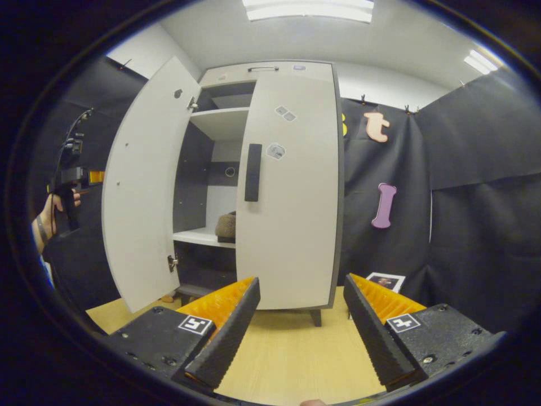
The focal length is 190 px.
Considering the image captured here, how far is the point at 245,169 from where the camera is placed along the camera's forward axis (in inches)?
17.27

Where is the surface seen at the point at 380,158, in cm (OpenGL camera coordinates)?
(71.4, 34.6, -99.5)

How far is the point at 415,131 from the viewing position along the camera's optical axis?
912 mm

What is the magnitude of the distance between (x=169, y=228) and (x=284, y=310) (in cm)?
50.5

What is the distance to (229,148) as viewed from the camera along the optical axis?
2.597 ft

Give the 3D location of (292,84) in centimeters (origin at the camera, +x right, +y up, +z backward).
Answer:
(5.5, 45.0, -47.6)

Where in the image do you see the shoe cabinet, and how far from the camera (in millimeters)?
(268, 186), 449 millimeters

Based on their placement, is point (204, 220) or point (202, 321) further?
point (204, 220)

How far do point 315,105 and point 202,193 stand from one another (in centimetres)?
57.6

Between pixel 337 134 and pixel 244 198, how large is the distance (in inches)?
12.66

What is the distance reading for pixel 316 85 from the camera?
18.52 inches

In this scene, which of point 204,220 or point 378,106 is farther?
point 378,106

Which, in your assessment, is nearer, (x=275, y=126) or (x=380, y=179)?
(x=275, y=126)

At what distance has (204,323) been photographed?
69mm

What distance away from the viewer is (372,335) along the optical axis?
0.199ft

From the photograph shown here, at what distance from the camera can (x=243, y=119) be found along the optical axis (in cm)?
59.3

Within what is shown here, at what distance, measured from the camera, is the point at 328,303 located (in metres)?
0.415

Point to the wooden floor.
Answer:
[296,349]

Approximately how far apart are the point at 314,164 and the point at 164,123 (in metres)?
0.455
